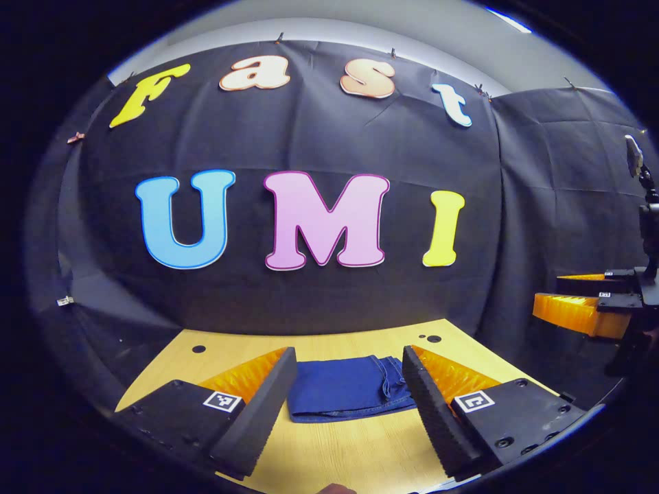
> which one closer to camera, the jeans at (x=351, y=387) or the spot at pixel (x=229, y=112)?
the jeans at (x=351, y=387)
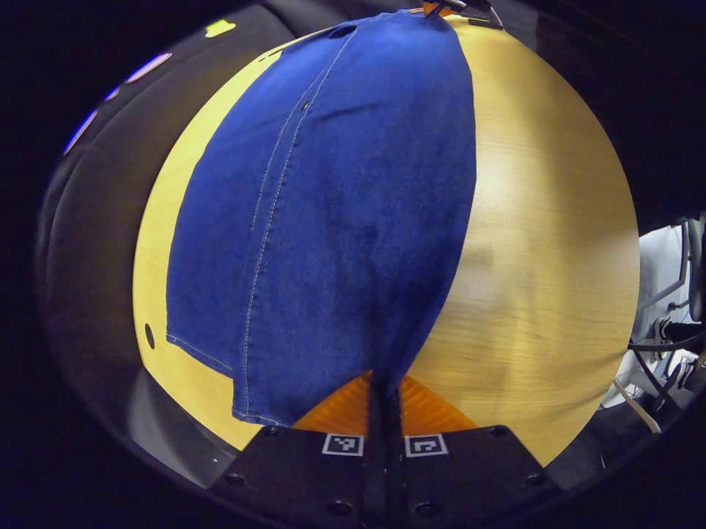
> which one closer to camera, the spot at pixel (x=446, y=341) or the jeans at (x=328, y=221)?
the spot at pixel (x=446, y=341)
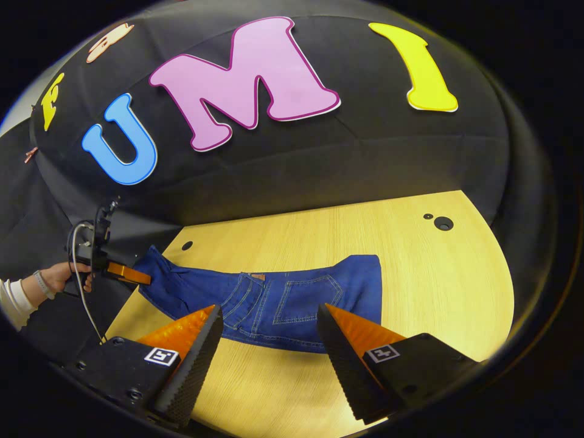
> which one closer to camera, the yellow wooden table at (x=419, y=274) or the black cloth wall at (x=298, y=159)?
the yellow wooden table
